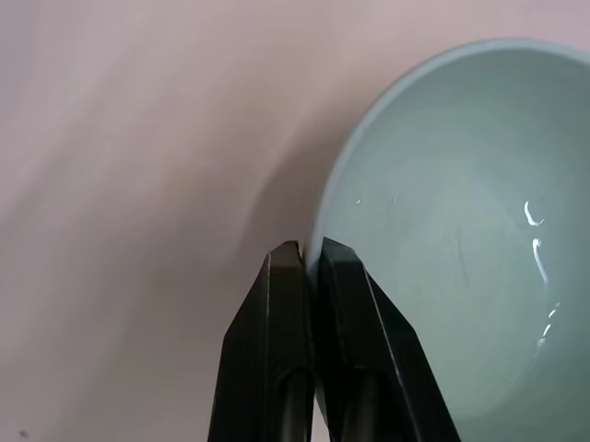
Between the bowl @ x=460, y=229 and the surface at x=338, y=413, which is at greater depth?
the bowl @ x=460, y=229
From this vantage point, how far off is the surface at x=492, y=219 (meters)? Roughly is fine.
0.13 meters
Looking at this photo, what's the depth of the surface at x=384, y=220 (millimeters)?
122 millimeters
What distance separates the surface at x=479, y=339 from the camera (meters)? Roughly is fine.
0.13 meters
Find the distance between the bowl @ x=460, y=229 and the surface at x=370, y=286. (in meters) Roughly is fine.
0.08 meters
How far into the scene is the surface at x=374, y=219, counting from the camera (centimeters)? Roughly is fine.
12 centimeters
